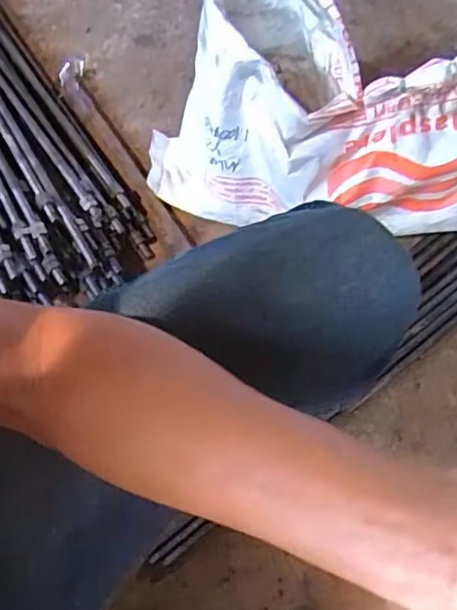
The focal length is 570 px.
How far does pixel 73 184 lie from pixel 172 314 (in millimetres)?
470

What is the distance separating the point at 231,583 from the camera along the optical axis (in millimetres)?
646

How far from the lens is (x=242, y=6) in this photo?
2.358 feet

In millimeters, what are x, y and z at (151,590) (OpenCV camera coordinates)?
(-93, 344, 641)

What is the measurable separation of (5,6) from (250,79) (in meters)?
0.620

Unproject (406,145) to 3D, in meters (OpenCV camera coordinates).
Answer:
(0.208, -0.183, 0.719)

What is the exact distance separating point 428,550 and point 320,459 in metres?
0.056

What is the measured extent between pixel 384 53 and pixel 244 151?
0.414 m

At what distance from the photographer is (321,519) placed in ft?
0.785

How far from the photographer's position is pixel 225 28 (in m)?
0.648

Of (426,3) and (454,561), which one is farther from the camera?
(426,3)

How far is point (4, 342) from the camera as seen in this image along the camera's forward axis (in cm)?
26.8

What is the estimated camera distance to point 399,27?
40.23 inches

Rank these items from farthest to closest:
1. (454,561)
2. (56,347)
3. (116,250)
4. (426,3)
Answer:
1. (426,3)
2. (116,250)
3. (56,347)
4. (454,561)

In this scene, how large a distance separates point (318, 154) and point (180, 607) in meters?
0.563

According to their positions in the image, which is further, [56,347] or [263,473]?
[56,347]

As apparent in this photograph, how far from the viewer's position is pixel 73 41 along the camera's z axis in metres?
1.029

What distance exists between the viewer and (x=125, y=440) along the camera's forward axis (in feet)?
0.885

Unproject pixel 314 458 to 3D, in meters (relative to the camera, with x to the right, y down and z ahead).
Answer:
(0.038, 0.070, 0.251)

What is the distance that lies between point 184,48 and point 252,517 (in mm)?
874

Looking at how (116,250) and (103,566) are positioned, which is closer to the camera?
(103,566)

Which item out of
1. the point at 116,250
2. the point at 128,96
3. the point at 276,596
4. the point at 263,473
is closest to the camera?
the point at 263,473

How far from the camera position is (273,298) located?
14.10 inches
